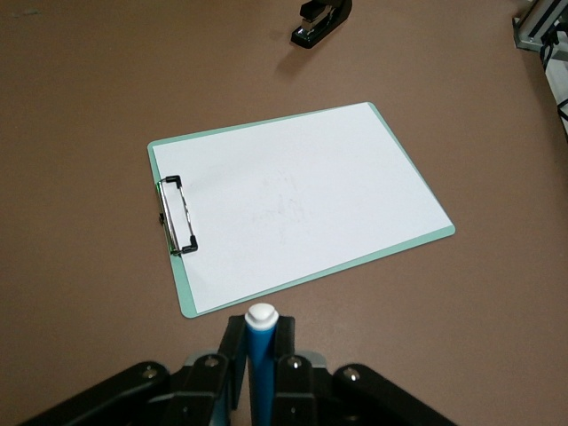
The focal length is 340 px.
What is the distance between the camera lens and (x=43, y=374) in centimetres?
27.9

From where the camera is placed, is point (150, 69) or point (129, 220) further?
point (150, 69)

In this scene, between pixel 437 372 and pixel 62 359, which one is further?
pixel 437 372

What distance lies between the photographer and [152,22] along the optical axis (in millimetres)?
542

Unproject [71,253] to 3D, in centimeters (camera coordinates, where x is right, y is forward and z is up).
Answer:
(-21.1, 33.4, -3.8)

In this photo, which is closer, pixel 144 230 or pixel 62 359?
pixel 62 359

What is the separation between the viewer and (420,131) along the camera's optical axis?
1.549 ft

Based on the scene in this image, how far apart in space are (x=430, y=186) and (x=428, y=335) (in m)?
0.184

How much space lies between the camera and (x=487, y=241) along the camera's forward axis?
0.390m

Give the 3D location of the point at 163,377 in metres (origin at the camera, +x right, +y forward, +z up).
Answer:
(-0.039, 0.110, -0.053)

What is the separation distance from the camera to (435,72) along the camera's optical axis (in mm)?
548

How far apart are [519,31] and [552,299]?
1.714 ft

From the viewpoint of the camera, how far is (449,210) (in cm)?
40.7

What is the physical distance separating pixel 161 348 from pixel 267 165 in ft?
0.742

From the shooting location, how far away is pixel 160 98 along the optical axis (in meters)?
0.455

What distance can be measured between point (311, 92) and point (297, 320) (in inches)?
12.71

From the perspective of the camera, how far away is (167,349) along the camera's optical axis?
0.298 meters
